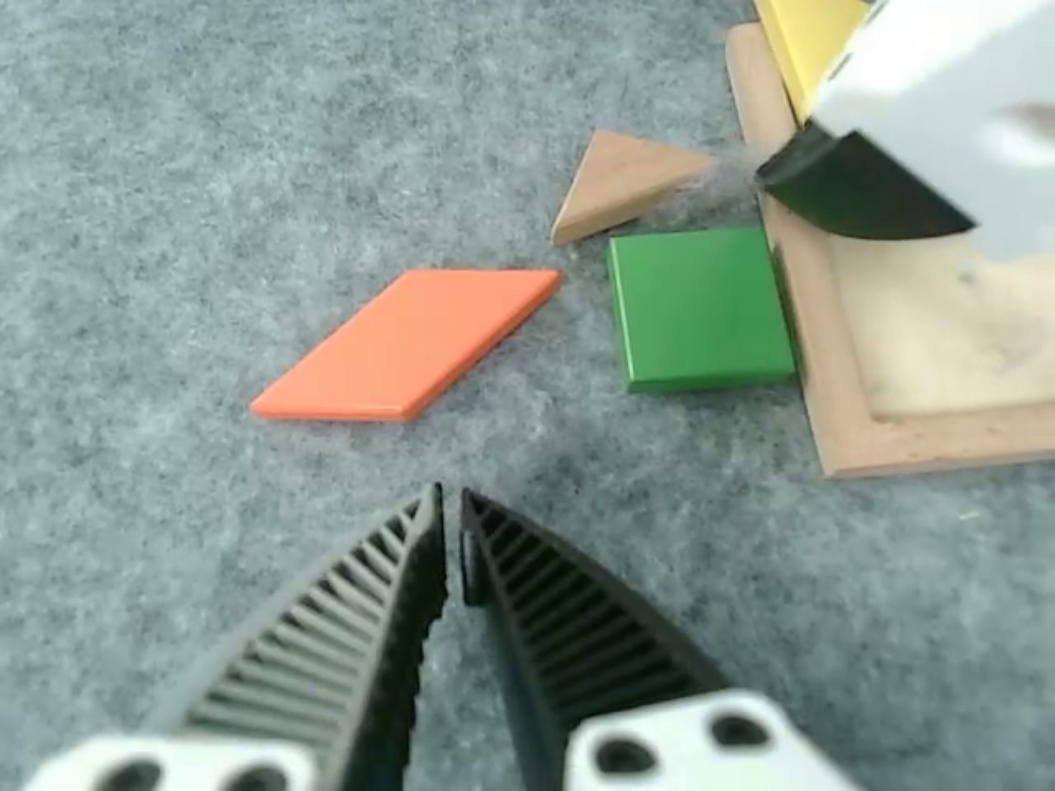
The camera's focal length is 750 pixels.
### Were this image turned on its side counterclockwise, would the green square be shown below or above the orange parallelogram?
above

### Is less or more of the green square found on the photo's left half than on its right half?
less

